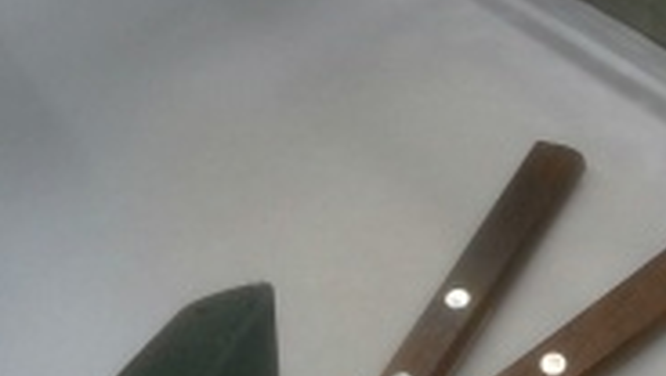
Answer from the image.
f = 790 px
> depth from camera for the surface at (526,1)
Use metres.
0.292
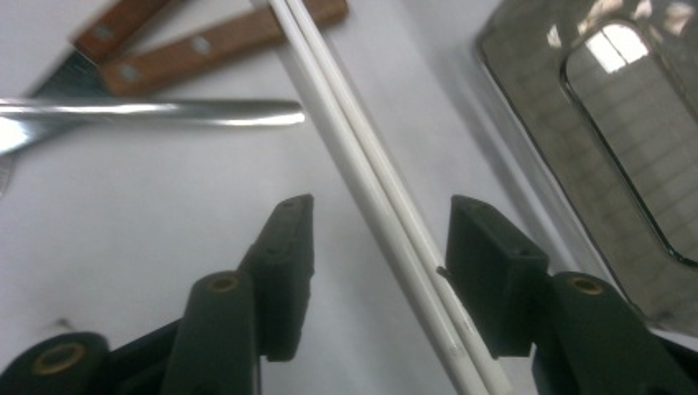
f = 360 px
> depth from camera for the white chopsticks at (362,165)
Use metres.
0.148
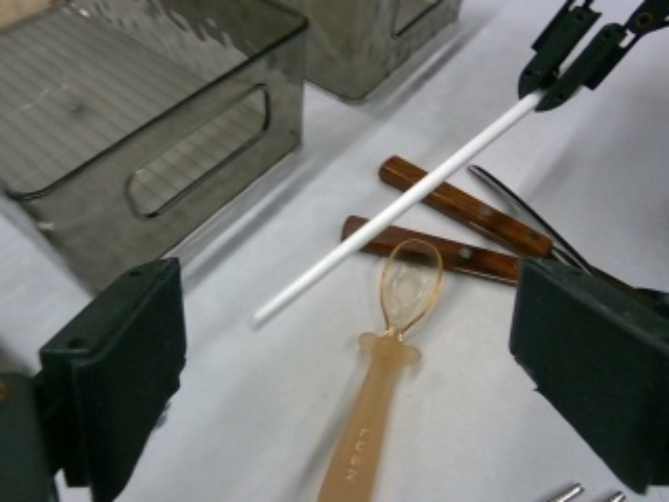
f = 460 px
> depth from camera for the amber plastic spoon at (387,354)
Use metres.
0.194
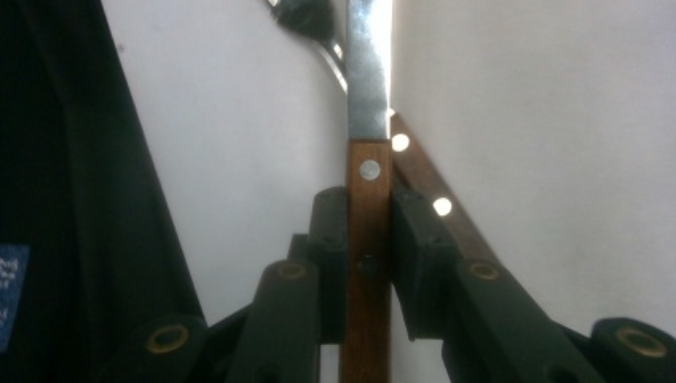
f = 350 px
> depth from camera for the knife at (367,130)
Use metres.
0.091
